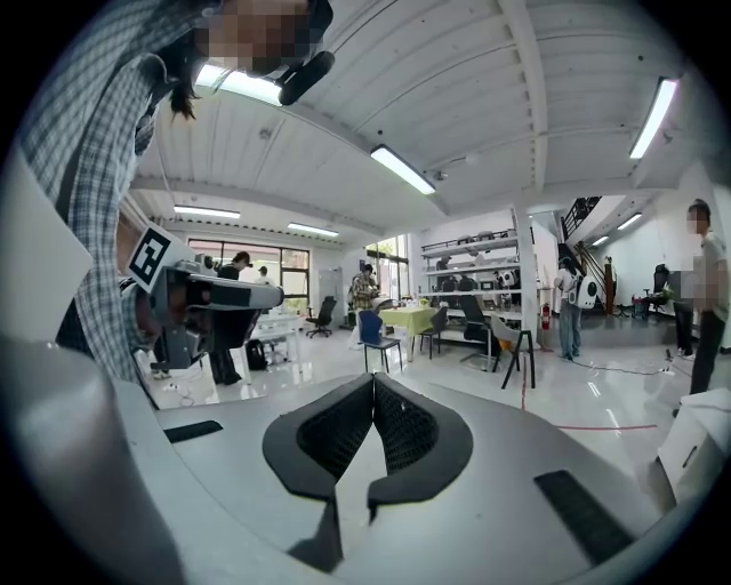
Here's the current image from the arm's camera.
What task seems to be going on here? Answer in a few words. Testing or demonstrating handheld gripper devices
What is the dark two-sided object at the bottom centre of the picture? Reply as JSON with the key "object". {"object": "gripper fingers"}
What's the distance from my viewpoint to the spot at pixel x=492, y=337 in metres? Return JSON. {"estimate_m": 1.82}
Could you estimate how far the yellow-green cloth at x=409, y=317 is from the camera in metres? Return JSON. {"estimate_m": 2.38}
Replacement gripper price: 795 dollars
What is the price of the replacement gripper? The replacement gripper costs 795 dollars.
Order the spot at pixel x=270, y=170 and the spot at pixel x=270, y=194 by distance to the camera: which is closest? Return JSON. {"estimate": "spot at pixel x=270, y=170"}
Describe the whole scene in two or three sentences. This is a wide fisheye view of a bright white workshop with a glossy floor, ceiling lights, shelves, chairs and tables. A dark gripper is in the foreground, and a person in a checked shirt leans in at the left beside a device with a black-and-white square marker. Several other people are standing around the room in the background.
